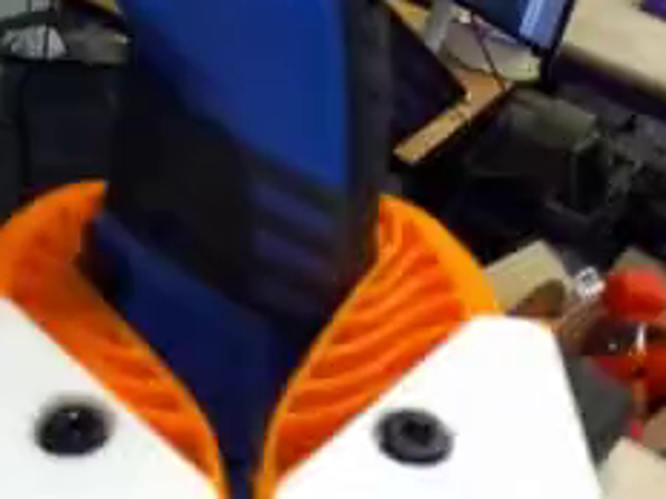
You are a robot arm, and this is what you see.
Looking at this photo, is the spot at pixel (104, 133) farther from the camera than the spot at pixel (489, 116)? -> no
How far apart are the spot at pixel (409, 61) and the spot at pixel (104, 133) in real space, point to point? -> 0.31 metres
Distance of the spot at pixel (452, 58) from the lens? -> 1.68 metres
Of the spot at pixel (409, 61) and the spot at pixel (604, 61), which sits deeper in the scene? -> the spot at pixel (604, 61)
Is the spot at pixel (624, 245) more distant from the camera than 4 metres? -> no
Depth reading at the spot at pixel (566, 219)? -> 2.69 metres
